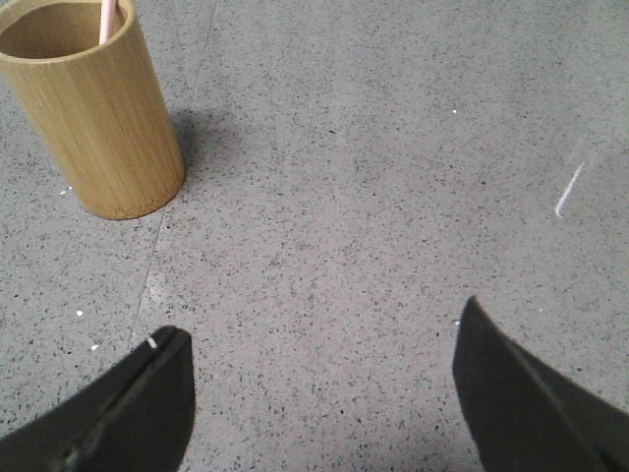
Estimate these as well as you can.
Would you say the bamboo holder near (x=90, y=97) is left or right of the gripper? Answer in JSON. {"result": "left"}
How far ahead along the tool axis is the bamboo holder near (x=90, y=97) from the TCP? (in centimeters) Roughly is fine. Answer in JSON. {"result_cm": 18}
